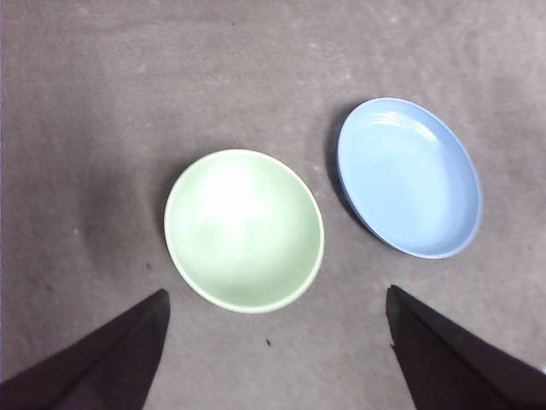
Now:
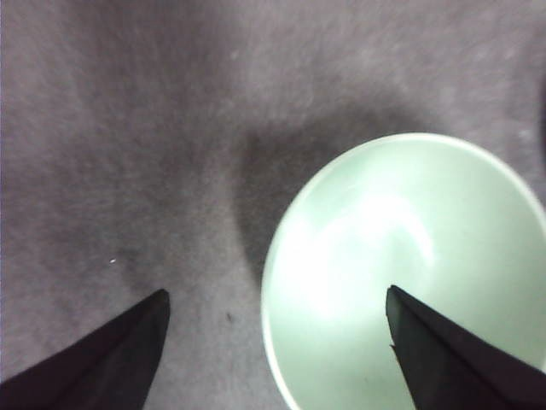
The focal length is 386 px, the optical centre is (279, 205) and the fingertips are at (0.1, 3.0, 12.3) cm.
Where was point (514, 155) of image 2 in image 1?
[312, 179]
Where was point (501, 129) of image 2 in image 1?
[303, 165]
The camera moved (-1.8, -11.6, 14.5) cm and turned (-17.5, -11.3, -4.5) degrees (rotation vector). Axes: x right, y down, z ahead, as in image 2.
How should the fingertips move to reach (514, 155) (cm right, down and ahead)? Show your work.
Same point in image 1: (312, 179)
Lens distortion: small
Corrected for the turn = (312, 179) rotated by (17.5, 11.3, 4.5) degrees = (404, 56)
Disparity in x = 404 - 514 = -110 px
Pixels from centre = 404 - 279 = 125 px
Depth = (focal length * move right - pixels from centre * move ahead) / disparity = (386 * (-1.8) - 125 * 14.5) / (-110) = (-694.8 - 1812.5) / (-110) = -2507.3 / (-110) = 22.8 cm
Right of the camera = (x - centre x) * depth / focal length = (514 - 279) * 22.8 / 386 = 13.9 cm
Down from the camera = (y - centre y) * depth / focal length = (155 - 205) * 22.8 / 386 = -3.0 cm
Offset = (right, down, depth) - fingertips = (13.9, -3.0, 22.8) - (0.1, 3.0, 12.3) = (13.8, -6.0, 10.5) cm
Between the fingers? no
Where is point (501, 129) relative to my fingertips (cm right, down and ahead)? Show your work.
Same point in image 1: (303, 165)
Lens distortion: small
Corrected for the turn = (303, 165) rotated by (17.5, 11.3, 4.5) degrees = (396, 39)
Disparity in x = 396 - 501 = -105 px
Pixels from centre = 396 - 279 = 117 px
Depth = (focal length * move right - pixels from centre * move ahead) / disparity = (386 * (-1.8) - 117 * 14.5) / (-105) = (-694.8 - 1696.5) / (-105) = -2391.3 / (-105) = 22.8 cm
Right of the camera: about 12.9 cm
Down from the camera: about -4.5 cm
Offset = (right, down, depth) - fingertips = (12.9, -4.5, 22.8) - (0.1, 3.0, 12.3) = (12.8, -7.5, 10.5) cm
Between the fingers? no
